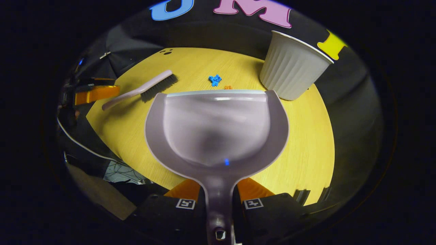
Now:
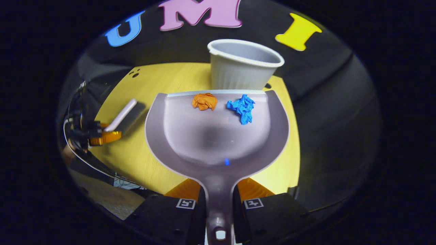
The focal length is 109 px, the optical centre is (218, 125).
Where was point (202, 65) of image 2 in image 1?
[243, 56]
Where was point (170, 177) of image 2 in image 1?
hidden
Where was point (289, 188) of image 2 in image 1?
[324, 188]
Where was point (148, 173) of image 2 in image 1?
hidden
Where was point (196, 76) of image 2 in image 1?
[239, 63]
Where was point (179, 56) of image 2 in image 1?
[222, 42]
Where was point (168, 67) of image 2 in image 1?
[207, 50]
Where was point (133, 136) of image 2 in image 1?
hidden
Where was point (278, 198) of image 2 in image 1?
on the gripper
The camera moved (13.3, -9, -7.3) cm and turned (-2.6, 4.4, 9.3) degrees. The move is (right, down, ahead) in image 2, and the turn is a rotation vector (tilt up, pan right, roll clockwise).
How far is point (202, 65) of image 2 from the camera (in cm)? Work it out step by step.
In image 1: (243, 56)
Lens distortion: too large to triangulate
Estimated depth ≈ 54.4 cm
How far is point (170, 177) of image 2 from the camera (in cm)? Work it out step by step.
In image 1: hidden, so can't triangulate
Estimated depth ≈ 28.8 cm
